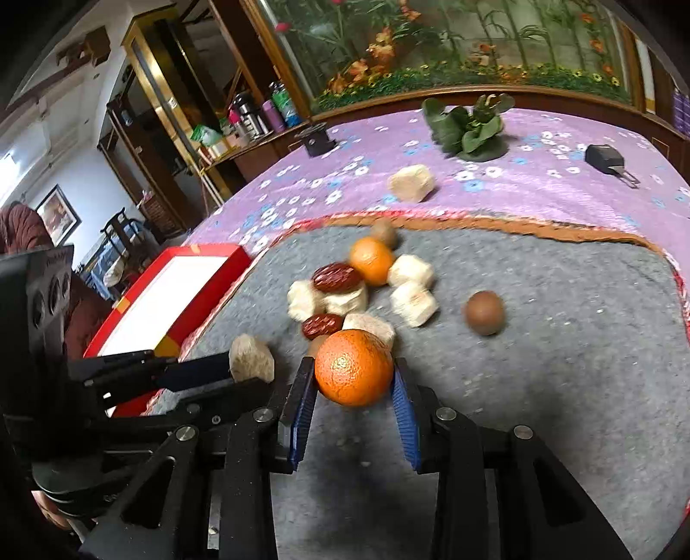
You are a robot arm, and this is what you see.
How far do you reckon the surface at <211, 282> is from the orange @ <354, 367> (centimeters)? 19.6 cm
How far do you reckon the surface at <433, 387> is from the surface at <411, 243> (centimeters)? 11.4 cm
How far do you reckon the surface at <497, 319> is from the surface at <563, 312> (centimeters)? 5.2 cm
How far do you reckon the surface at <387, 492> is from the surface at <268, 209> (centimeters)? 39.3 cm
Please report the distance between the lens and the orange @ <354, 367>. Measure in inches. 4.0 in
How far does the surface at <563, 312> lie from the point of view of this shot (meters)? 0.119 m
